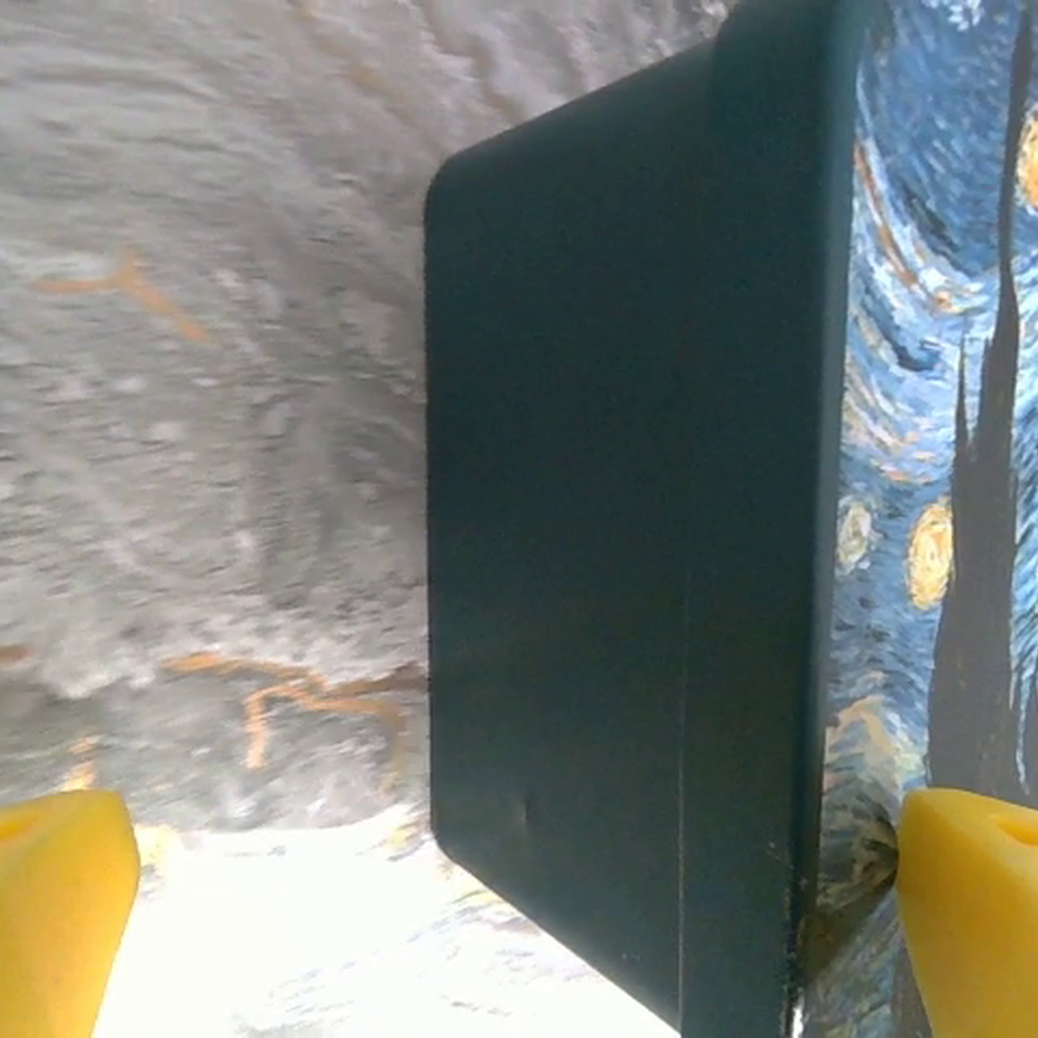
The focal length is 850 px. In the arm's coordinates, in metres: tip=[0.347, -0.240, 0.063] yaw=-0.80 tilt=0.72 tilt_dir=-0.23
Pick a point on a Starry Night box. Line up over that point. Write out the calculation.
Starry Night box: pixel (803, 314)
Where the gripper would land: (319, 724)
Offset right in the picture ≈ 0.016 m
Offset up in the picture ≈ 0.054 m
Picture right, in the arm's axes = (cos(yaw), sin(yaw)) = (cos(-0.80), sin(-0.80)) = (0.697, -0.717)
Picture up, in the arm's axes = (-sin(yaw), cos(yaw)) = (0.717, 0.697)
Move = offset right × picture right + offset up × picture up = 0.016 × (0.697, -0.717) + 0.054 × (0.717, 0.697) = (0.050, 0.026) m
New position = tip + move = (0.347, -0.240) + (0.050, 0.026) = (0.397, -0.214) m
Length of the move = √(0.050² + 0.026²) = 0.056 m
Lined up to begin with (within 0.02 m)? 0.056 ≥ 0.02, so no
